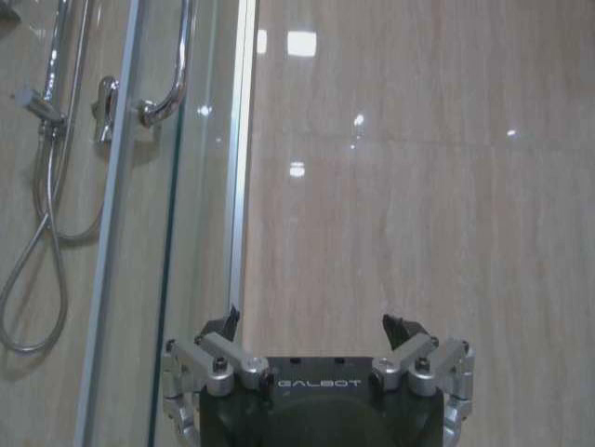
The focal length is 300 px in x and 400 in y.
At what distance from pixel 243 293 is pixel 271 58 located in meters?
0.466

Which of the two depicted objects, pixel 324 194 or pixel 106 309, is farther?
pixel 324 194

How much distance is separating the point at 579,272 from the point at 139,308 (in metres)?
0.950

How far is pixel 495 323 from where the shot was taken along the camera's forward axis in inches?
27.98

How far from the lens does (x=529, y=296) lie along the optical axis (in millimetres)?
724

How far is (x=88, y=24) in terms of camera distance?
0.782 metres

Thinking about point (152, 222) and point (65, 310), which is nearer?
point (152, 222)

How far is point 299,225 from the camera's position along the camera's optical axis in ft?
2.394

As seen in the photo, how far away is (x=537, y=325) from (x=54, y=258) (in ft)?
3.748

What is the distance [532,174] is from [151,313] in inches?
35.13

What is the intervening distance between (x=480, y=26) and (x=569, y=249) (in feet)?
1.632

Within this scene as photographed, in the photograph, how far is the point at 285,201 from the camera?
0.738 meters

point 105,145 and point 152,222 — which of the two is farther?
point 105,145

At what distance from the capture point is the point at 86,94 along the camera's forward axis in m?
0.756

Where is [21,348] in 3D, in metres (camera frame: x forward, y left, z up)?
(0.657, 0.623, -0.195)

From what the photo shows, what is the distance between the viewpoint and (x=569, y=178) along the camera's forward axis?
0.773 meters

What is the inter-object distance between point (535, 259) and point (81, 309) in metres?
1.080

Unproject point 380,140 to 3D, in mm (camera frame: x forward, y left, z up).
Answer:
(771, -196, 172)

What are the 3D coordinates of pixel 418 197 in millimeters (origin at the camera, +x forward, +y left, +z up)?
(751, -286, 60)

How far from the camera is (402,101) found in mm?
790

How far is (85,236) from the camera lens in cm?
70.1
